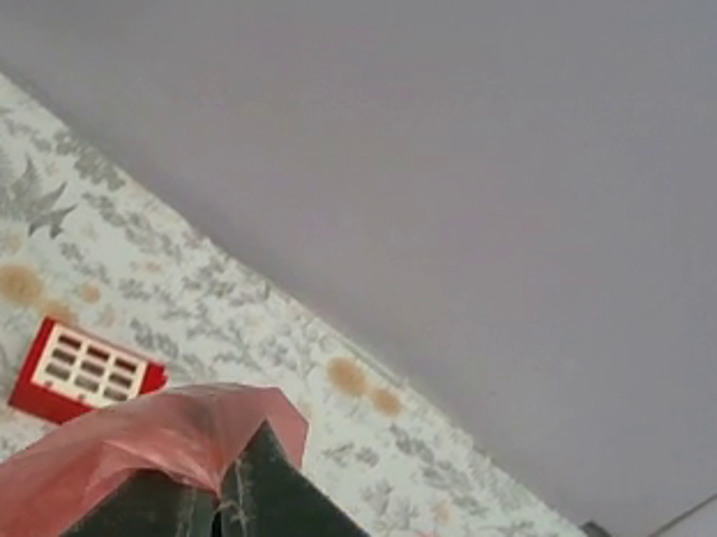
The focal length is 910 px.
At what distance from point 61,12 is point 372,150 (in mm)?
304

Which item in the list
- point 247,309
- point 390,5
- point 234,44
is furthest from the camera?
point 247,309

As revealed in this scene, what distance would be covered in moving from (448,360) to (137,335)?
277 millimetres

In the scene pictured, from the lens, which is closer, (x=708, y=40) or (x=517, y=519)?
(x=708, y=40)

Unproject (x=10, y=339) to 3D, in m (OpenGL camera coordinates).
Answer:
(-0.257, -0.053, -0.640)

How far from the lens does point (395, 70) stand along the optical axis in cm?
70.4

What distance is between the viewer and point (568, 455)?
0.817m

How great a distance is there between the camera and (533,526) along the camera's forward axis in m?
0.796

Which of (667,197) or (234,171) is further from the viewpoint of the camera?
(234,171)

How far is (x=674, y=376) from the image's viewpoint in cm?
74.6

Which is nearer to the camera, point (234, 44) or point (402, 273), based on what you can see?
point (234, 44)

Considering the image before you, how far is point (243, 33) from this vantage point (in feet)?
2.394

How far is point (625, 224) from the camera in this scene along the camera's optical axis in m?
0.701

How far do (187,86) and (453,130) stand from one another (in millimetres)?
230

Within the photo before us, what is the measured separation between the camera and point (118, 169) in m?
0.814

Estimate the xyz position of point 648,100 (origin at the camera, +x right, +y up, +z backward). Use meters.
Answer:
(0.196, 0.114, -0.654)

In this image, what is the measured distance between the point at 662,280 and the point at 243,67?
365mm

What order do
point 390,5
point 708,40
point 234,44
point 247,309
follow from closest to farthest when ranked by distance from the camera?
point 708,40
point 390,5
point 234,44
point 247,309

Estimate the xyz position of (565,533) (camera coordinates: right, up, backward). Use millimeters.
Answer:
(177, -230, -810)

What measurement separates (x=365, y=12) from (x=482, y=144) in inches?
5.22

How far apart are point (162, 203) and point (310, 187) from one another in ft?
0.470

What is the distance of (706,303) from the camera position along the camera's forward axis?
0.709 metres

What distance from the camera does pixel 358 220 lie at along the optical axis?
0.776 meters
